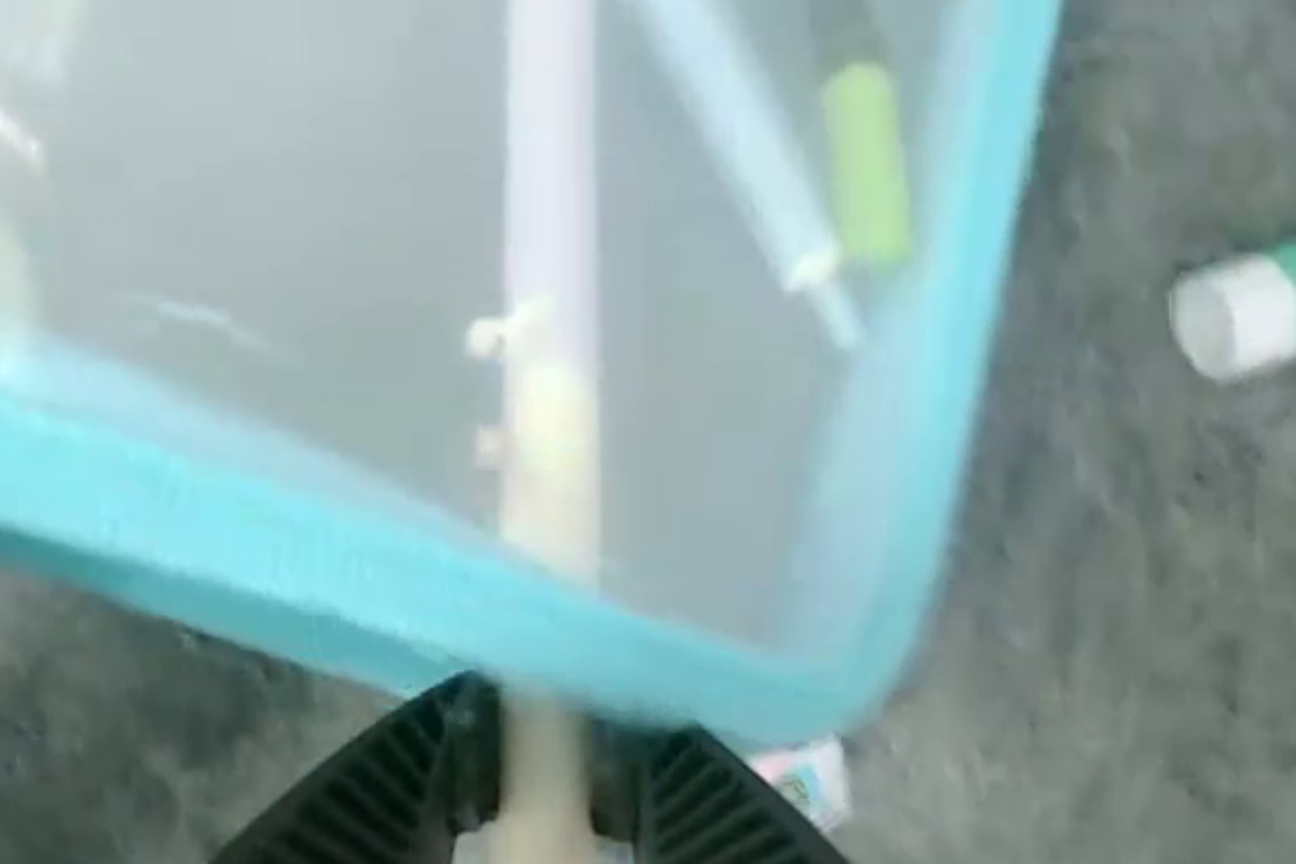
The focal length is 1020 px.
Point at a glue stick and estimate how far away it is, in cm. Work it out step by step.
Position in the image: (1245, 313)
Opposite edges: (1236, 258), (1267, 369)
Size in pixels = sqrt((1267 - 1236)^2 + (369 - 258)^2) = 115 px
Actual size: about 2.2 cm
Distance = focal length * actual size / size in pixels = 1020 * 2.2 / 115 = 19.5 cm
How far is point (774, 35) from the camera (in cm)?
18.5
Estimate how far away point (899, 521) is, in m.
0.141
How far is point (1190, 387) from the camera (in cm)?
20.4
